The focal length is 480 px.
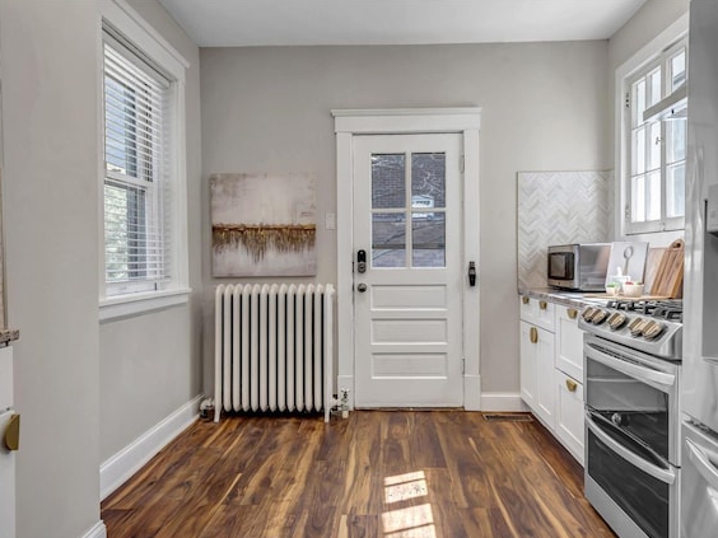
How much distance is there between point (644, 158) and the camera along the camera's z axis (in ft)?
9.63

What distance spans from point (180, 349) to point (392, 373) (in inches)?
56.6

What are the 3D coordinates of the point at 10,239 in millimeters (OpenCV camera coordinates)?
(-958, -81, 1339)

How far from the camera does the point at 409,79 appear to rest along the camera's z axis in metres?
3.36

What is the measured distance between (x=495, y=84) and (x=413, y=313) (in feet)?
5.61

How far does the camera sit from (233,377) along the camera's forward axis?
3216 millimetres

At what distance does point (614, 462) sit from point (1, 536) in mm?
1892

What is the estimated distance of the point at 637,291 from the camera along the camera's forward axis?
2361mm

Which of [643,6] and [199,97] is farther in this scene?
[199,97]

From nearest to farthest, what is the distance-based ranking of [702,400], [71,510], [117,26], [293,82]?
[702,400]
[71,510]
[117,26]
[293,82]

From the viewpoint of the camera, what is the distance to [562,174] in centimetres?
330

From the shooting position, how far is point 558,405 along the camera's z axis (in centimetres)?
256

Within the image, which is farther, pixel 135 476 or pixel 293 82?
pixel 293 82

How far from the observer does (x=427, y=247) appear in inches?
133

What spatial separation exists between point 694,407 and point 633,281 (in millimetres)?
1353

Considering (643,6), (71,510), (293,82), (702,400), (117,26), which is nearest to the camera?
(702,400)

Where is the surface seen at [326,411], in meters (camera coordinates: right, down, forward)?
(-0.21, 0.94, 3.17)

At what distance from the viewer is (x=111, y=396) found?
7.65 feet

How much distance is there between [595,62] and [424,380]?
98.9 inches

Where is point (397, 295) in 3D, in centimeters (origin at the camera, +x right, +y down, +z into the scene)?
(28, 19, 340)

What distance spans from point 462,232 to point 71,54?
2.48 metres

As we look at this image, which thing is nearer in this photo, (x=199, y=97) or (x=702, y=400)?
(x=702, y=400)

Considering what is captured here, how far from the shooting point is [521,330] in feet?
10.8
